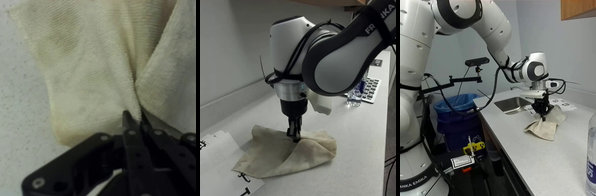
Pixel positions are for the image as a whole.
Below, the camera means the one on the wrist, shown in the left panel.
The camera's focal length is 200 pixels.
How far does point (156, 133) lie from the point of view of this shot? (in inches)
5.0 in.
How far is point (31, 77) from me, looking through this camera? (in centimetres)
20.2 cm.
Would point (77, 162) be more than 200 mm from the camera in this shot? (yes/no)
No.
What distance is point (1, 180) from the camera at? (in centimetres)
23.7 cm.
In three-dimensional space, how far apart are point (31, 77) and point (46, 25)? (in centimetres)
5.6 cm.
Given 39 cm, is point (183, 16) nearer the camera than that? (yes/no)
Yes.
